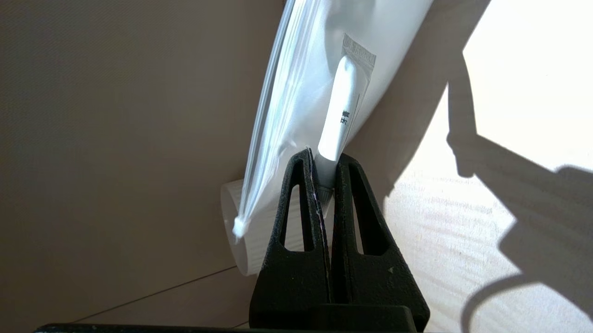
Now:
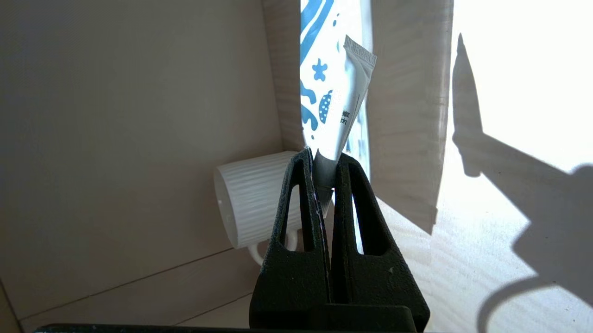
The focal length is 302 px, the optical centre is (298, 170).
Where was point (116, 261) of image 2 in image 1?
[111, 282]
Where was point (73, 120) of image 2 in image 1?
[66, 130]
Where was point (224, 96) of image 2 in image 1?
[235, 105]
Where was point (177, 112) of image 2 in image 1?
[182, 122]
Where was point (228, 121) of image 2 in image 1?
[238, 133]
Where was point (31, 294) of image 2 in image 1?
[16, 319]
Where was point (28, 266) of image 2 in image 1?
[12, 289]
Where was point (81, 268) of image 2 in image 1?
[73, 290]
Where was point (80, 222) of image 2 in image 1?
[72, 242]
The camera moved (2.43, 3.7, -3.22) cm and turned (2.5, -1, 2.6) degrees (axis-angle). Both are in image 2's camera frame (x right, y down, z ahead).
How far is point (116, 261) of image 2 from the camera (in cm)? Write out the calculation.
In image 1: (111, 282)
Lens distortion: small
With the camera's turn undone = (111, 282) rotated by (-2.5, 1, -2.6) degrees = (121, 304)
Shift in y = 304 − 261 = 43 px
Pixels from centre = 304 − 170 = 134 px
Depth = (focal length × move down − pixels from centre × move ahead) / shift = (302 × 3.7 − 134 × (-3.22)) / 43 = (1117.4 − (-431.48)) / 43 = 1548.88 / 43 = 36.0 cm
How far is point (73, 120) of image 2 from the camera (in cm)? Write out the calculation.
In image 1: (66, 130)
Lens distortion: small
With the camera's turn undone = (66, 130) rotated by (-2.5, 1, -2.6) degrees = (74, 154)
Shift in y = 154 − 120 = 34 px
Pixels from centre = 154 − 170 = -16 px
Depth = (focal length × move down − pixels from centre × move ahead) / shift = (302 × 3.7 − (-16) × (-3.22)) / 34 = (1117.4 − 51.52) / 34 = 1065.88 / 34 = 31.3 cm
